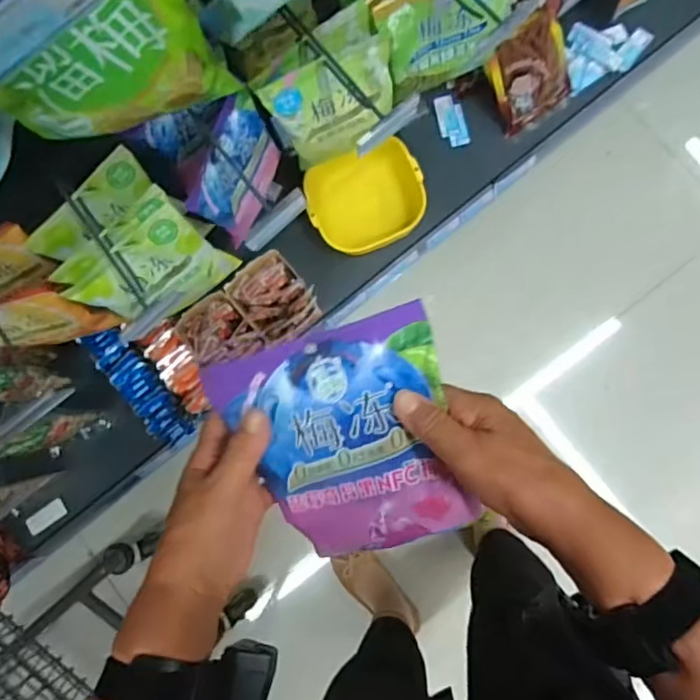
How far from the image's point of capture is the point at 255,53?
0.799 m

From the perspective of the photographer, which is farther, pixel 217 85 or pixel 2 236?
pixel 2 236

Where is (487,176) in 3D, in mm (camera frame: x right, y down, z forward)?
(275, -347, 1114)

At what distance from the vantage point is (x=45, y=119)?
48.3 cm

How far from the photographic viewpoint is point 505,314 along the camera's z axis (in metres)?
1.543

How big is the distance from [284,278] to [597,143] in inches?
32.60

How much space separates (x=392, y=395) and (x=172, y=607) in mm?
194

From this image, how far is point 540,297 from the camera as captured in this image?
150.7 centimetres

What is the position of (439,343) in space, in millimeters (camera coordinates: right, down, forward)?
(267, -19, 1652)

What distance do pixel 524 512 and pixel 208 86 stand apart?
16.91 inches

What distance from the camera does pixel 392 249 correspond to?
1.119 meters

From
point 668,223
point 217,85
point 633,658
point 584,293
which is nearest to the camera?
point 633,658

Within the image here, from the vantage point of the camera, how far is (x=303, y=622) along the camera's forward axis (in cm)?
125.6

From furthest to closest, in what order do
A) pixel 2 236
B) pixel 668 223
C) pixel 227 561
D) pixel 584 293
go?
1. pixel 584 293
2. pixel 668 223
3. pixel 2 236
4. pixel 227 561

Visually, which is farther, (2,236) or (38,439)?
(38,439)

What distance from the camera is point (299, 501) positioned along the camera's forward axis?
42.2cm

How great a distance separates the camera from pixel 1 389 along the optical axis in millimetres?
1041

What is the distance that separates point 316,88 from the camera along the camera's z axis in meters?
0.687

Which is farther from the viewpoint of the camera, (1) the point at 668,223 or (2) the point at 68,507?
(1) the point at 668,223

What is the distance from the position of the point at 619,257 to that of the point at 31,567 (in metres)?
1.495

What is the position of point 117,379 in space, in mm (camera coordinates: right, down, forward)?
(-420, 54, 1003)

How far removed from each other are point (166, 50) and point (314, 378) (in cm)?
27.9

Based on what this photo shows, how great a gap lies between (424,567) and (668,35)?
1217 millimetres
